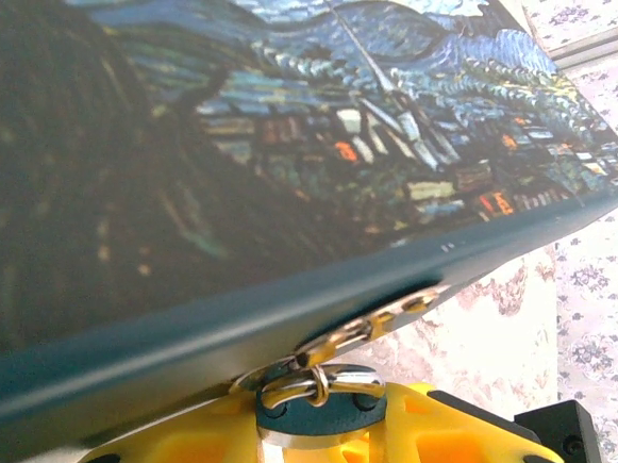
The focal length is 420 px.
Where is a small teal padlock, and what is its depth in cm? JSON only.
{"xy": [313, 412], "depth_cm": 7.6}
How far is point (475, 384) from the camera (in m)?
0.381
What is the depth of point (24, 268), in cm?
4.2
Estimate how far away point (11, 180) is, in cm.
4.4
